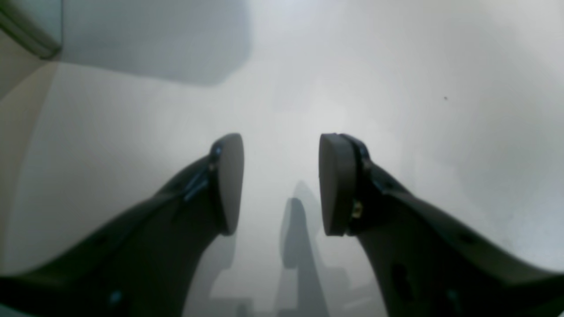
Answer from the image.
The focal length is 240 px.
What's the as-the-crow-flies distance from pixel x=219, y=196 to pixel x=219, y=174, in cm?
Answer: Approximately 0.8 cm.
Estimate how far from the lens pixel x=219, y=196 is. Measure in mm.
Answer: The depth is 88 mm.
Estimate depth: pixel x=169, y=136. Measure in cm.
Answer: That's 20.0 cm.
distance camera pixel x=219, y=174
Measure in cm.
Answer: Maybe 8.8 cm.
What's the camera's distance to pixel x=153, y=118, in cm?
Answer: It's 20.5 cm away.
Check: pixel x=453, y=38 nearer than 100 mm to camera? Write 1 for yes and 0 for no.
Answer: 0
